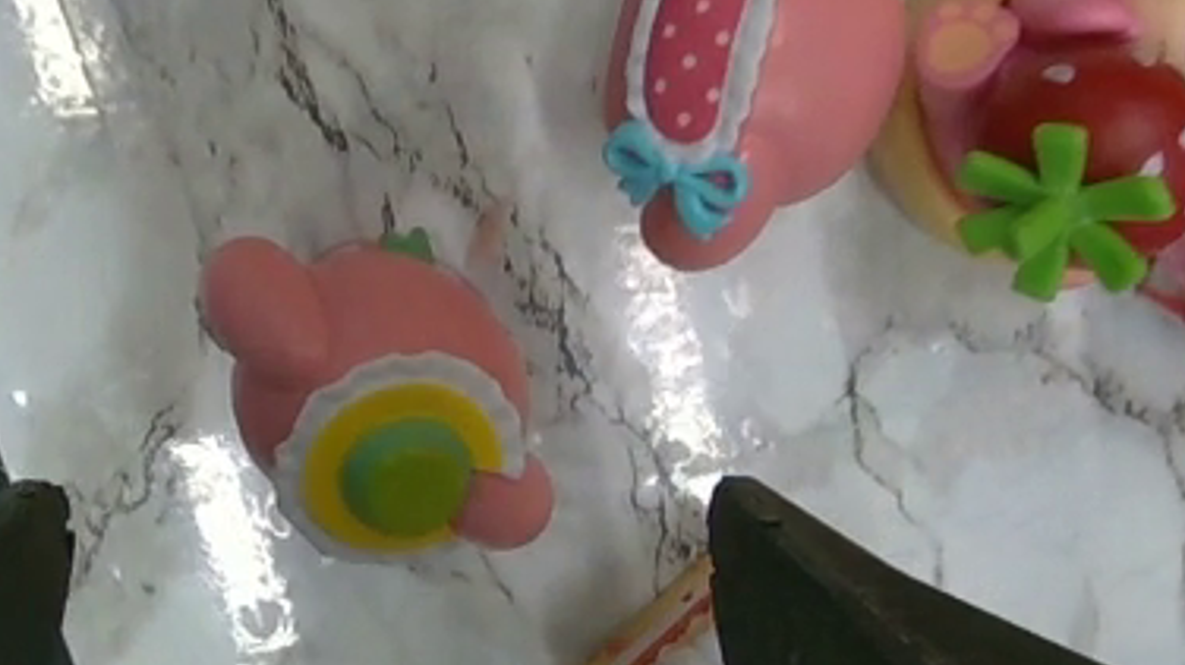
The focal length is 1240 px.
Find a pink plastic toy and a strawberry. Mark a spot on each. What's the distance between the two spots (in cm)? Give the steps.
Pink plastic toy: at (757, 42), depth ~ 14.8 cm
Strawberry: at (1095, 159), depth ~ 15.6 cm
Gap in the image plane ~ 4.7 cm
Depth gap = 15.6 - 14.8 = 0.8 cm
Distance = sqrt(gap in the image plane**2 + depth gap**2) = sqrt(4.7**2 + 0.8**2) = 4.8 cm
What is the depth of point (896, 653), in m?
0.089
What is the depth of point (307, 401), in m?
0.155
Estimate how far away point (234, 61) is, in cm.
20.1
